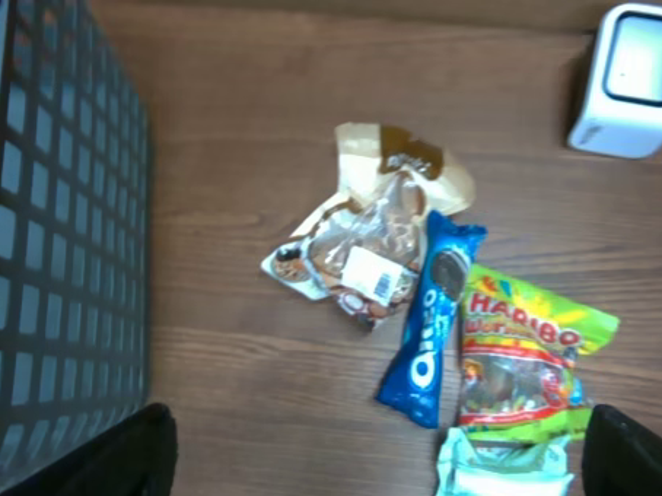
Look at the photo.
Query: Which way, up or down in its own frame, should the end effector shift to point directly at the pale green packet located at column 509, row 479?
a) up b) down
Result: b) down
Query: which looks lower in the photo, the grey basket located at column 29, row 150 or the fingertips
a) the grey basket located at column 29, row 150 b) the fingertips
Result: b) the fingertips
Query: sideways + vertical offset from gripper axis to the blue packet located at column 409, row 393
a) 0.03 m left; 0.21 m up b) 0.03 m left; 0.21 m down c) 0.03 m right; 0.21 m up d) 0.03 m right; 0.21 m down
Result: d) 0.03 m right; 0.21 m down
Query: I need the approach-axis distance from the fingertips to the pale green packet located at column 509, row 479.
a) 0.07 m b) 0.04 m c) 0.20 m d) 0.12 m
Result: c) 0.20 m
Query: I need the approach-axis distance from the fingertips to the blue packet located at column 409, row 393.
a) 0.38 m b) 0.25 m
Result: b) 0.25 m
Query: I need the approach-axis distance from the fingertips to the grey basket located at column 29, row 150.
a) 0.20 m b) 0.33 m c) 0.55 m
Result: a) 0.20 m
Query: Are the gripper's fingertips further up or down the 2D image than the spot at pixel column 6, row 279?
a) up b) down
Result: b) down
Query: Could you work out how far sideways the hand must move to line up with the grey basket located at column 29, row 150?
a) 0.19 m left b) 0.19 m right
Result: a) 0.19 m left
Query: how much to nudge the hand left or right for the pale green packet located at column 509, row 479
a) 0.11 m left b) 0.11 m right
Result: b) 0.11 m right
